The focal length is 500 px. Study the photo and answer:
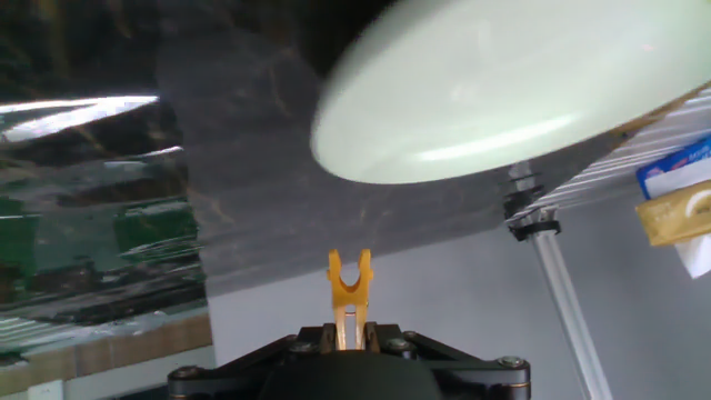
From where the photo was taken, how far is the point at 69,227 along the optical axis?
30.2 centimetres

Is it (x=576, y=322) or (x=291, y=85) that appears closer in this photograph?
(x=291, y=85)

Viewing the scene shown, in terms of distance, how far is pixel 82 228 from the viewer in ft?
1.018

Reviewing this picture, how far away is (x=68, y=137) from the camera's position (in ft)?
0.652

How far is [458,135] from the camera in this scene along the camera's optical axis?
28.2cm

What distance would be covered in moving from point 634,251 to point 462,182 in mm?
659

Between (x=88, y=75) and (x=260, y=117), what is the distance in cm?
7.4

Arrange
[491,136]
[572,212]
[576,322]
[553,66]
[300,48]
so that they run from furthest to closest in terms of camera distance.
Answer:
1. [572,212]
2. [576,322]
3. [491,136]
4. [553,66]
5. [300,48]

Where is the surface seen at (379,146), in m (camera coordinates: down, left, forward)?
(-0.023, -0.010, 0.237)

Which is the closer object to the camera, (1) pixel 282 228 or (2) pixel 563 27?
(2) pixel 563 27

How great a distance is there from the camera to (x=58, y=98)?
0.563 feet

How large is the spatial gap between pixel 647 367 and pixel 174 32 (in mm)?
1018

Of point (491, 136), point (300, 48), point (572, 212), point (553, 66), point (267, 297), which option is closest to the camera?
point (300, 48)

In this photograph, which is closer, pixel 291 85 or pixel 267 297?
pixel 291 85

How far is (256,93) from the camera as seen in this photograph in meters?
0.202

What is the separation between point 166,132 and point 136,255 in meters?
0.228

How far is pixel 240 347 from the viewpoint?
850 mm

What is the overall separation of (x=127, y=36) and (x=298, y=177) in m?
0.176

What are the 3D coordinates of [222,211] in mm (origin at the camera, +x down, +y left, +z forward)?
(11, 95, 351)

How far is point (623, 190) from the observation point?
77.9cm

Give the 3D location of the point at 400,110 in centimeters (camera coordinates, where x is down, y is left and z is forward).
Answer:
(-3.8, -1.9, 22.7)

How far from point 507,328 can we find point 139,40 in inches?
34.65

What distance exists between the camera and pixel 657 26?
222 mm
